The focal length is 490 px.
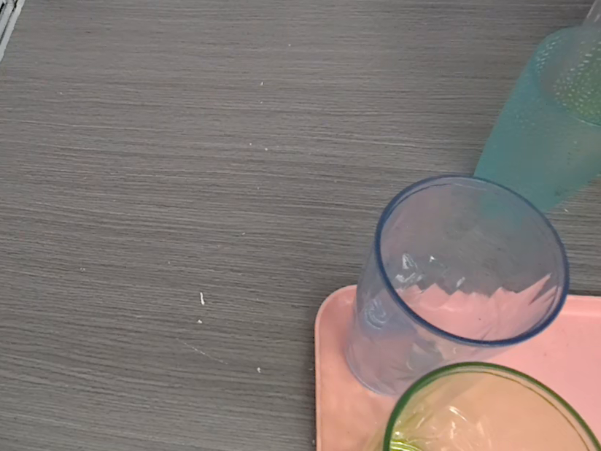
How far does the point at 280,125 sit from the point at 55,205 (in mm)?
214

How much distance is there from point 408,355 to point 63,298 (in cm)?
25.8

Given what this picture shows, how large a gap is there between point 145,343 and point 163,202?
0.393 ft

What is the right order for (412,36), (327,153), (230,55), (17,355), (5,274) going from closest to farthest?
(17,355)
(5,274)
(327,153)
(230,55)
(412,36)

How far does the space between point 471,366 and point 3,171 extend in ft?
1.32

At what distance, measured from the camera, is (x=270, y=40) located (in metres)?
0.52

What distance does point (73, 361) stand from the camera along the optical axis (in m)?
0.33

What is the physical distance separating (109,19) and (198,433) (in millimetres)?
418

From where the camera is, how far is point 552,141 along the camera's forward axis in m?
0.36

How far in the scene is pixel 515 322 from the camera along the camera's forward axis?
0.25 meters

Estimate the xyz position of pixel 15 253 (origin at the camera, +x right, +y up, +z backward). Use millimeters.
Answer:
(-238, -20, -371)

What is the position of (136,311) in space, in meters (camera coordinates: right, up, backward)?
(-0.127, -0.062, -0.360)

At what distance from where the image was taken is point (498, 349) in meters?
0.23

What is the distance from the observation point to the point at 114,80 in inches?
18.72

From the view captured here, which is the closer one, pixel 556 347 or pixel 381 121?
pixel 556 347

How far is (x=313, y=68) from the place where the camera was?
0.51 meters

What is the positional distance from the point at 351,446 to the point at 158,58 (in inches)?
15.08

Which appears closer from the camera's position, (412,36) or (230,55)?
(230,55)

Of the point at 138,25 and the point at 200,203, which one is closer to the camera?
the point at 200,203

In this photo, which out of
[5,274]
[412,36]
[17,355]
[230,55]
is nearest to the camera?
[17,355]

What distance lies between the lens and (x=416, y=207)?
27.0 centimetres

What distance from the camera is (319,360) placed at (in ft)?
1.17

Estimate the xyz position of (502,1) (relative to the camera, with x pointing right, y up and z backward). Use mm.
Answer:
(193, 207, -575)
